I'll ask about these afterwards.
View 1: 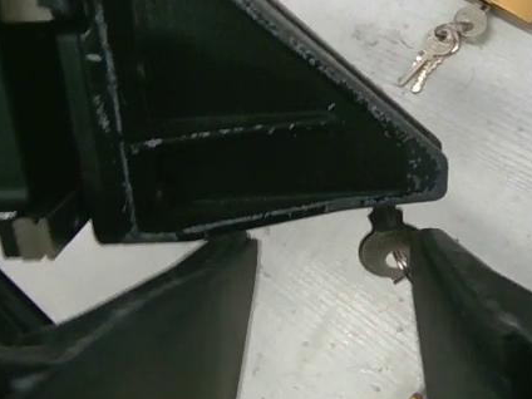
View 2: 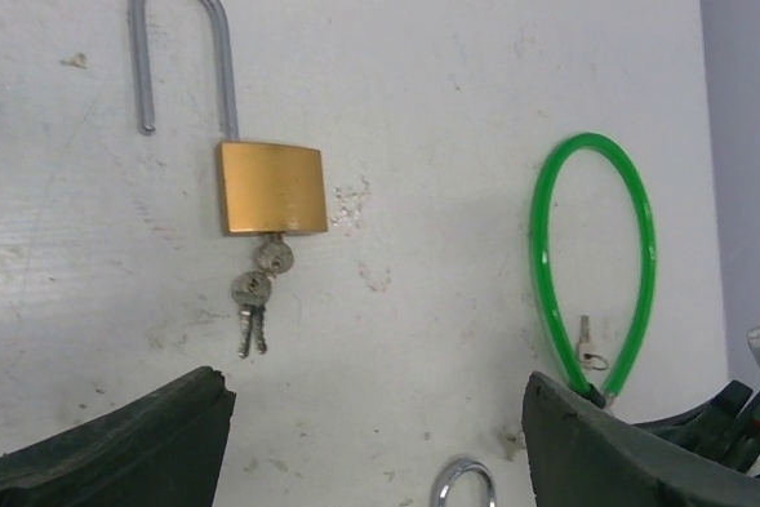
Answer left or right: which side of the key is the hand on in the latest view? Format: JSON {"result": "right"}
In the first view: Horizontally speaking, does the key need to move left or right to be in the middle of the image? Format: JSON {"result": "left"}
